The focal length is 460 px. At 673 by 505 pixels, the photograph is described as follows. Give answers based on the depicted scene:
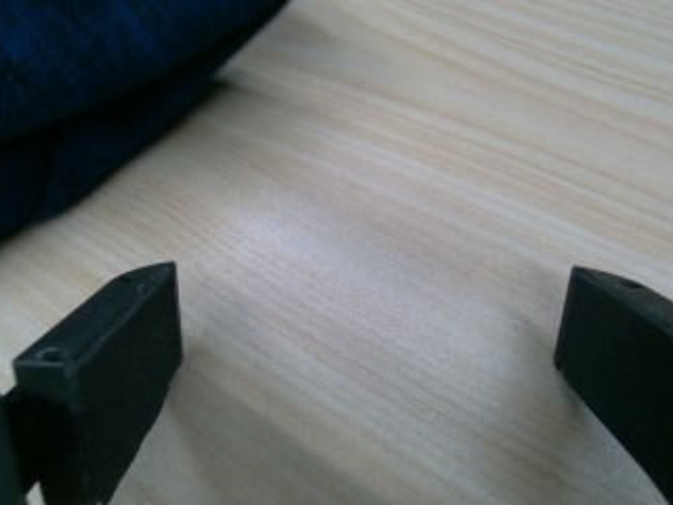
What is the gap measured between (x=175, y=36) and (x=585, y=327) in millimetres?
106

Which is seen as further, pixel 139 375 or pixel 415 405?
pixel 415 405

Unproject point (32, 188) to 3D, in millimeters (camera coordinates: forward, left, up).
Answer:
(111, 76, 16)

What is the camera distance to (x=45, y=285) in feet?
0.356

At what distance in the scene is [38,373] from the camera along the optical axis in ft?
0.168

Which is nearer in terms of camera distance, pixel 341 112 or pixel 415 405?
pixel 415 405

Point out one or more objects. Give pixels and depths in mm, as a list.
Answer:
- garment (5,116): 95 mm

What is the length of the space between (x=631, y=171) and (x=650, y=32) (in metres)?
0.064

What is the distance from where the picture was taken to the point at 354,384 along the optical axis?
0.100m

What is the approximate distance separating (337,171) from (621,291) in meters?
0.075

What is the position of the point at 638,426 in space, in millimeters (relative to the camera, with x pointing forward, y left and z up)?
(70, -45, -26)

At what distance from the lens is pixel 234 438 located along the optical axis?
0.094m

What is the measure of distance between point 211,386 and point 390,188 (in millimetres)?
67

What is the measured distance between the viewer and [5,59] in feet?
0.295

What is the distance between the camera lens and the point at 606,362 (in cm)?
7.5

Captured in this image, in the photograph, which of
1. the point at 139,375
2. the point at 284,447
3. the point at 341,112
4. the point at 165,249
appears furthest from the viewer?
the point at 341,112

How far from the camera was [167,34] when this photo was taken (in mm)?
105

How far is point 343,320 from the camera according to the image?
10.6cm
